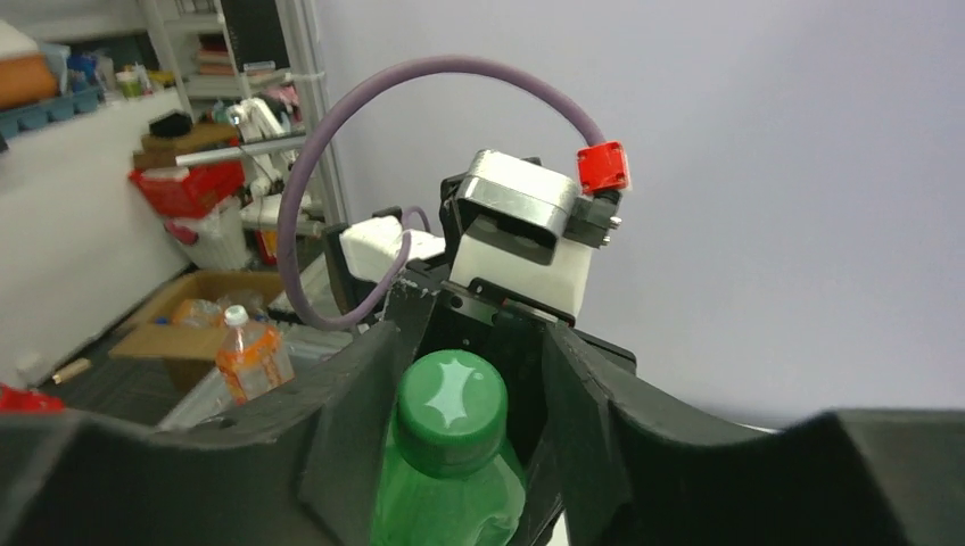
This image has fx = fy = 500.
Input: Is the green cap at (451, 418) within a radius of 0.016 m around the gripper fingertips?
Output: no
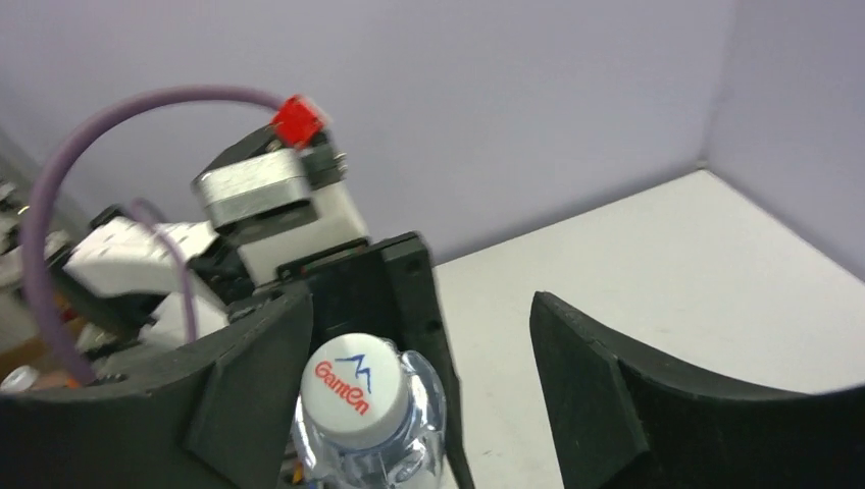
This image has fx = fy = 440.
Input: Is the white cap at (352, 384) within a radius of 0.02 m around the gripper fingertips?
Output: no
